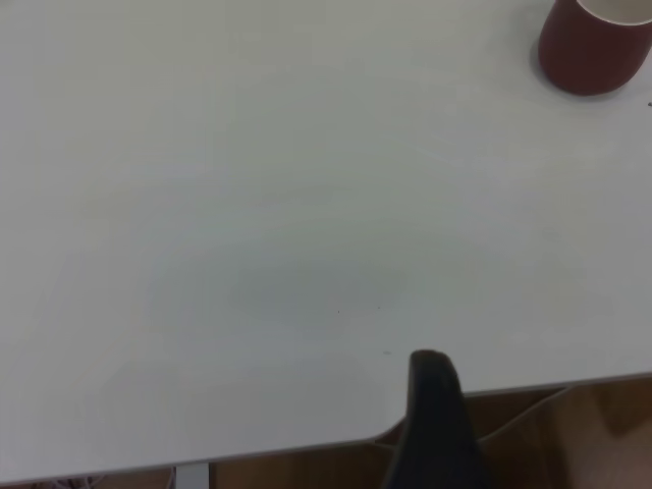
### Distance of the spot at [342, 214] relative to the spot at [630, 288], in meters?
0.23 m.

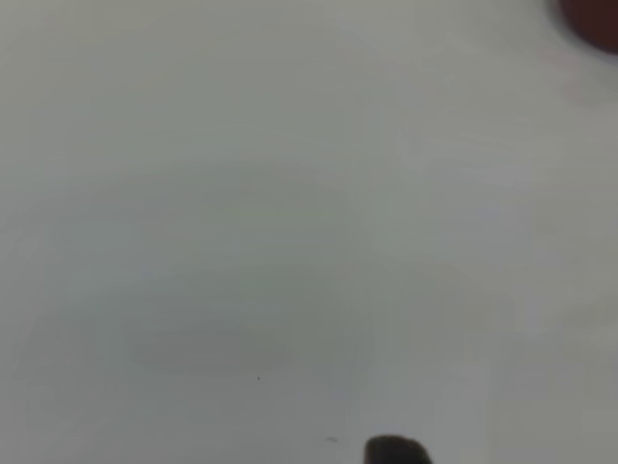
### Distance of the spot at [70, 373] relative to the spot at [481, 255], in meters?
0.23 m.

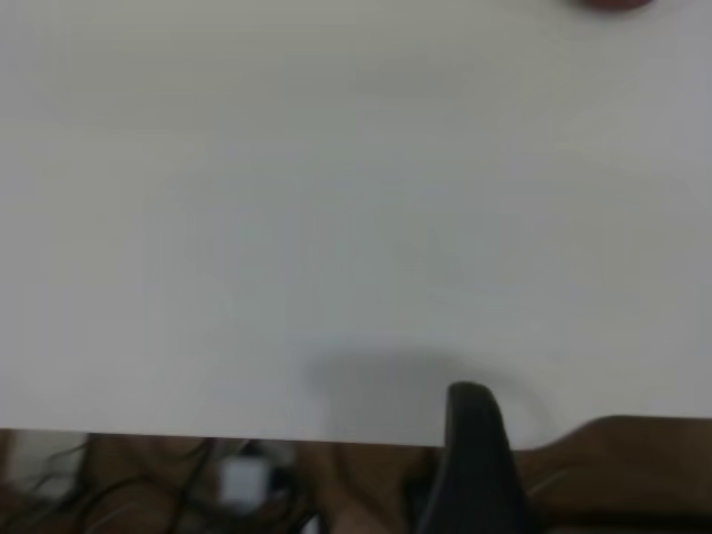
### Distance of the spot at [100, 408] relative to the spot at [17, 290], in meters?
0.11 m.

